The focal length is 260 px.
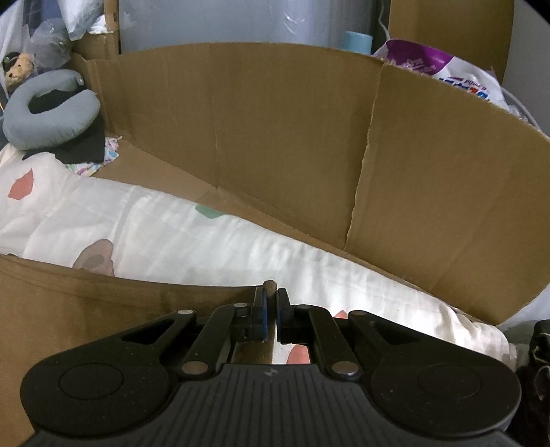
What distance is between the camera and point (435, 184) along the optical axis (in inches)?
7.31

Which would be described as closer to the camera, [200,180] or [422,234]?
[422,234]

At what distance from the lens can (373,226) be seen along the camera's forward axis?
0.257m

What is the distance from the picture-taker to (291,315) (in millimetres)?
95

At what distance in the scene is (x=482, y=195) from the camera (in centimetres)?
15.9

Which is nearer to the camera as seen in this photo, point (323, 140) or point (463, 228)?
point (463, 228)

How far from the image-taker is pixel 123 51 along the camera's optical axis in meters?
0.388

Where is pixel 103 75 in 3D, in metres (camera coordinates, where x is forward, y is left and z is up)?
(0.402, 0.401, 0.370)

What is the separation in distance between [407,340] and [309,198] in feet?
0.772

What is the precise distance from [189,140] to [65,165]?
29.4 centimetres

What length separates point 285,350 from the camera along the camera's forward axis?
208 mm

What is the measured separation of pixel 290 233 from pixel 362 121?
0.166 meters

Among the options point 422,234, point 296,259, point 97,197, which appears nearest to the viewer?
point 422,234

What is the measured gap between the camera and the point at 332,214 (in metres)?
0.282

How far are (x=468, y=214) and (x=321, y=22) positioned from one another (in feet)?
1.044

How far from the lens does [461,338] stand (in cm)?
18.9

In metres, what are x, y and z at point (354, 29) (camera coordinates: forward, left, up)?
(0.355, -0.153, 0.395)

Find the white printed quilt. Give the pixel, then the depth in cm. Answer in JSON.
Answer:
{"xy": [206, 237], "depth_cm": 29.7}
